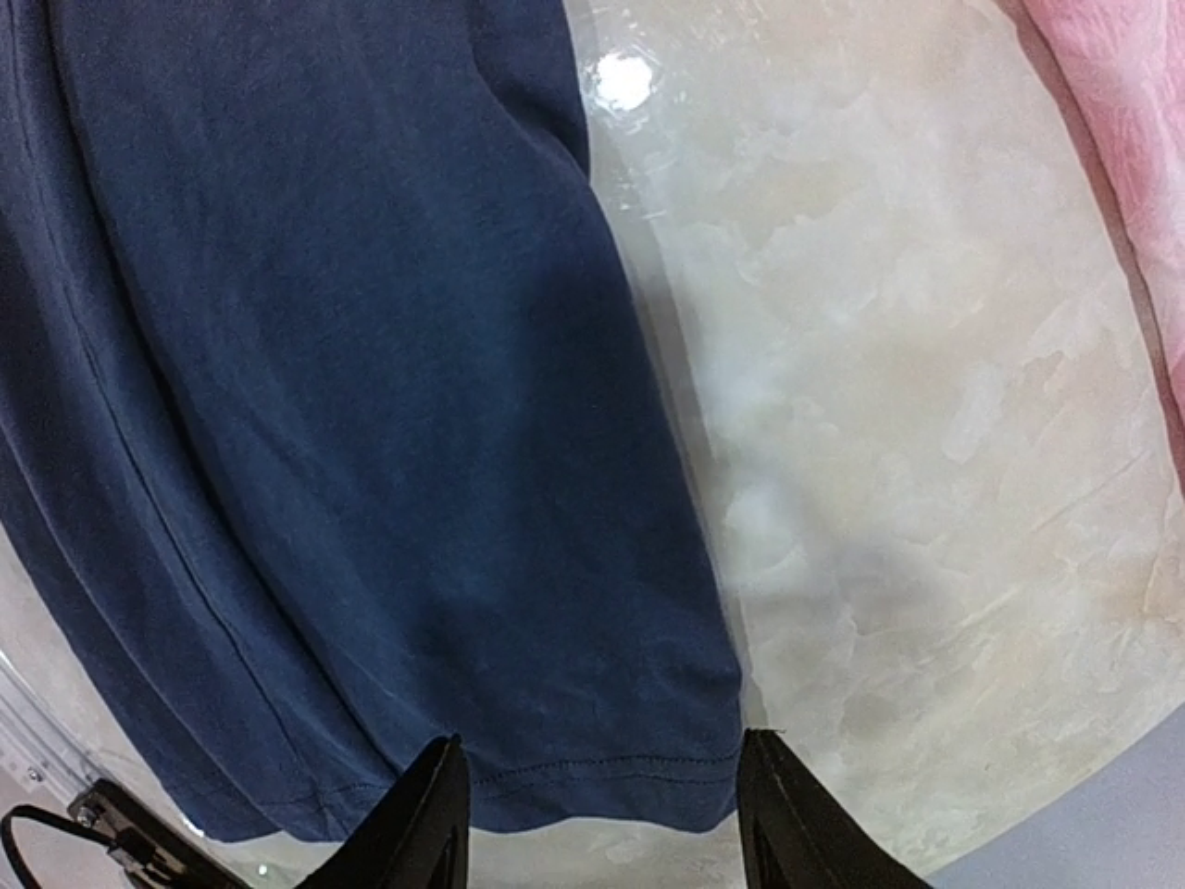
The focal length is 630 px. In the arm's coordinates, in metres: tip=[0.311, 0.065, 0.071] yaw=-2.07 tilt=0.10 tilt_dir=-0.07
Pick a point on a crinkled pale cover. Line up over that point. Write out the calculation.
Crinkled pale cover: pixel (854, 208)
Spot straight below the gripper: (610, 577)
Error right in the picture: about 0.053 m
Error up in the picture: about 0.086 m
Picture right, in the arm's axes = (cos(yaw), sin(yaw)) = (cos(-2.07), sin(-2.07)) = (-0.479, -0.878)
Picture up, in the arm's axes = (-sin(yaw), cos(yaw)) = (0.878, -0.479)
Move = error right * picture right + error up * picture up = 0.053 * (-0.479, -0.878) + 0.086 * (0.878, -0.479) = (0.050, -0.088) m
Target = tip + move = (0.311, 0.065) + (0.050, -0.088) = (0.361, -0.023) m
Length of the move = sqrt(0.050^2 + (-0.088)^2) = 0.101 m
Already lined up (within 0.02 m)? 0.101 >= 0.02, so no
